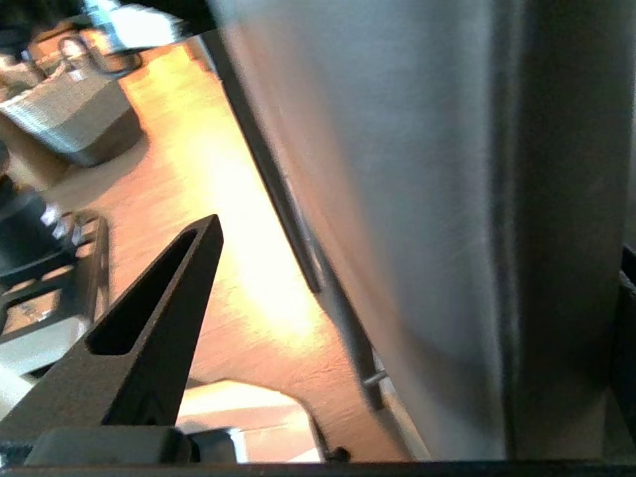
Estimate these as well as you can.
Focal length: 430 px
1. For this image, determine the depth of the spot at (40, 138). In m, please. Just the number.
1.767
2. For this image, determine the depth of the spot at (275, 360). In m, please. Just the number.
0.889
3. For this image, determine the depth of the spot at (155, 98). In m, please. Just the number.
2.335
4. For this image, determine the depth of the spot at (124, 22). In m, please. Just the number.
0.298
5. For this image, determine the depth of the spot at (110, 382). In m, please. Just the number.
0.074
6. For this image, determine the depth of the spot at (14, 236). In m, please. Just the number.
0.506
